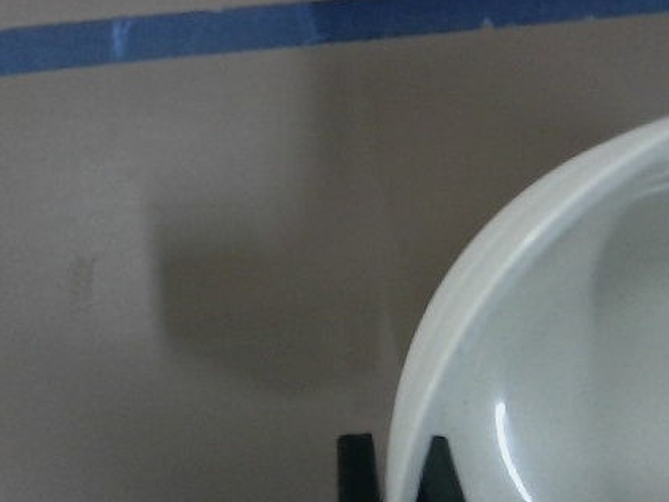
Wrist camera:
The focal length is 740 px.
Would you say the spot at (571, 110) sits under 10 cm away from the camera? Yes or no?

no

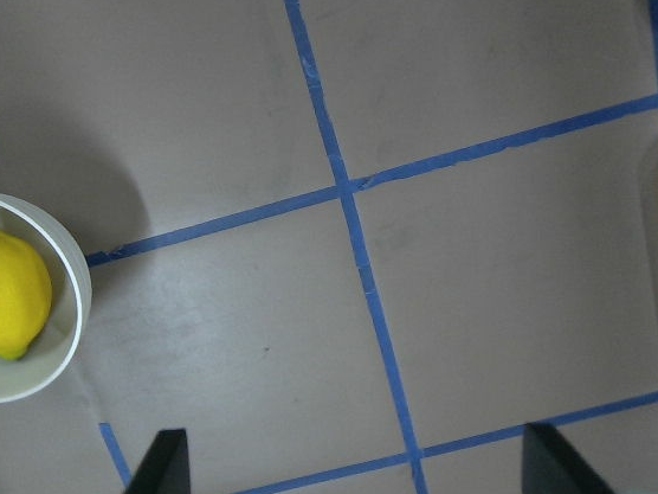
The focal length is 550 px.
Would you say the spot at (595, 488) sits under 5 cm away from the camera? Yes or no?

no

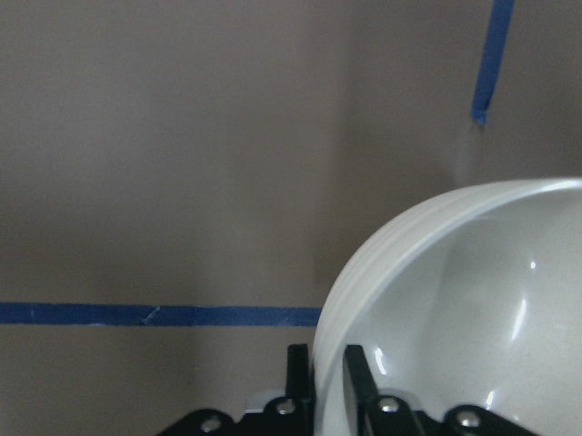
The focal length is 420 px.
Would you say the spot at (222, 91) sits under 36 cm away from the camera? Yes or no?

yes

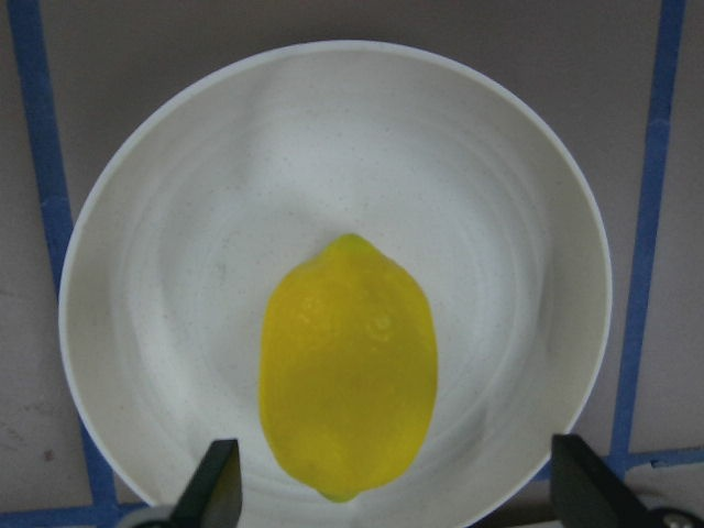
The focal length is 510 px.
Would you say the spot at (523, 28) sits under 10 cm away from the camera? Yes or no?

no

